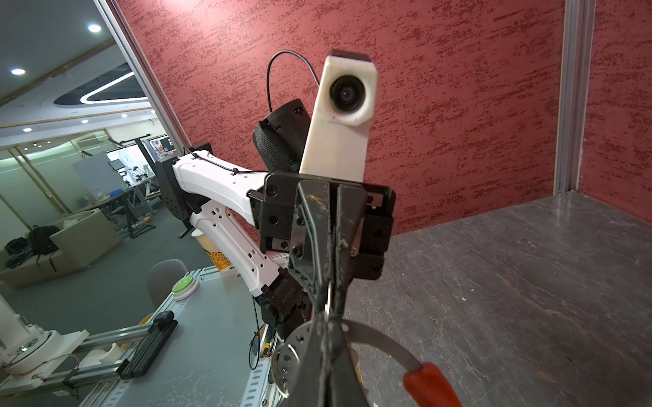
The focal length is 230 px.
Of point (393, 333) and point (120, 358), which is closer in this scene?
point (393, 333)

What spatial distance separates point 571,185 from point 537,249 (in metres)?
0.290

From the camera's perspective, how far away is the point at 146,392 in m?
0.514

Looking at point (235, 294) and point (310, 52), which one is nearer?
point (310, 52)

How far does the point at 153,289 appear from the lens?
1079mm

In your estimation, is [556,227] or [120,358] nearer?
[556,227]

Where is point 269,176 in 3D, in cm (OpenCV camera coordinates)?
(-3.7, -1.4, 16.0)

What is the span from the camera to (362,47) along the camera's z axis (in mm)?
567

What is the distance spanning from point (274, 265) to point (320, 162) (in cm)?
35.1

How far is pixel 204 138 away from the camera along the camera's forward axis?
2.270 feet

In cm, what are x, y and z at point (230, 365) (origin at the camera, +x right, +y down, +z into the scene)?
(-20.1, 34.6, 50.2)

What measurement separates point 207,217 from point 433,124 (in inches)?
23.51

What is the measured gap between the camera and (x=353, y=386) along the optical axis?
0.198ft

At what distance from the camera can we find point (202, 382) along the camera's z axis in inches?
19.36

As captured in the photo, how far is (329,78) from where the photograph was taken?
5.22 inches

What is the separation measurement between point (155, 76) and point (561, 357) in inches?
40.10

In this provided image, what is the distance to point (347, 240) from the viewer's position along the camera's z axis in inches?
4.59
